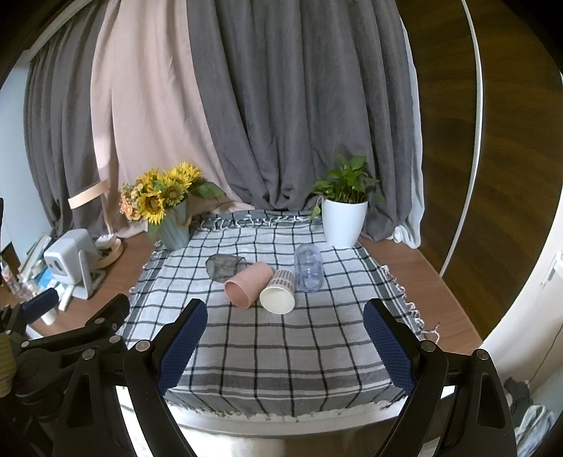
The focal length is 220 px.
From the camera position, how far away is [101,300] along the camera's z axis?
0.387 m

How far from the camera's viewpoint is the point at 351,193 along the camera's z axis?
49.1 cm
